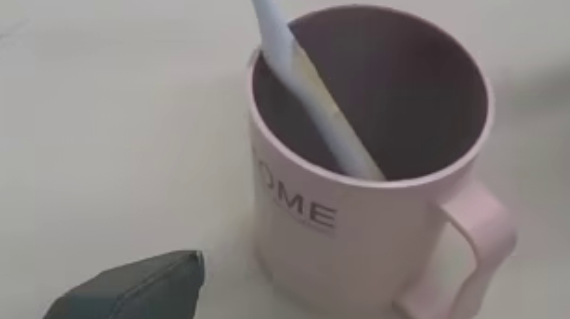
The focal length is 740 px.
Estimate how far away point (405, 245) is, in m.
0.25
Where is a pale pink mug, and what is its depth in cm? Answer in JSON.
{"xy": [344, 243], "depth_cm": 24.6}
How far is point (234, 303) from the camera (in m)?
0.29
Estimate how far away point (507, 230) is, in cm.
23.5
